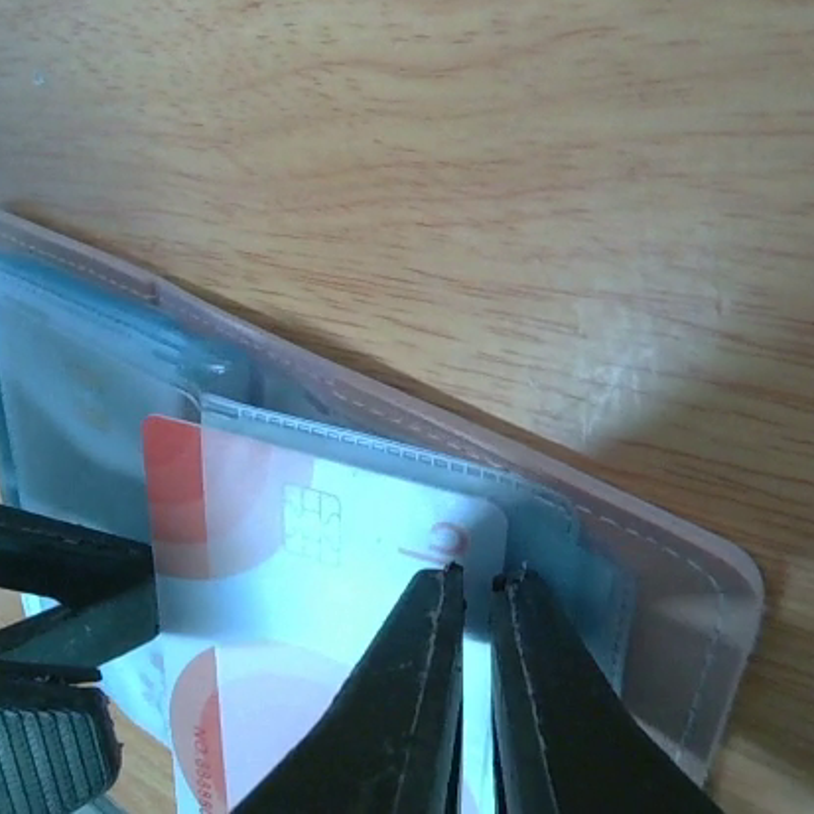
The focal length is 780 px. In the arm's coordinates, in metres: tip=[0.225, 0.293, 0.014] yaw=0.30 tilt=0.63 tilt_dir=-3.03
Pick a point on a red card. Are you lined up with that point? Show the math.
Red card: pixel (292, 537)
Going straight down, the gripper lands at: (478, 610)
Gap right in the image ~ -0.026 m
Gap up in the image ~ 0.003 m
Image right, in the arm's axes = (cos(yaw), sin(yaw)) = (cos(0.30), sin(0.30)) = (0.955, 0.296)
Image up, in the arm's axes = (-sin(yaw), cos(yaw)) = (-0.296, 0.955)
Move = gap right * image right + gap up * image up = -0.026 * (0.955, 0.296) + 0.003 * (-0.296, 0.955) = (-0.026, -0.005) m
New position = tip + move = (0.225, 0.293) + (-0.026, -0.005) = (0.199, 0.288) m
Distance to move = sqrt((-0.026)**2 + (-0.005)**2) = 0.026 m
Lined up (within 0.02 m)? 0.026 >= 0.02, so no
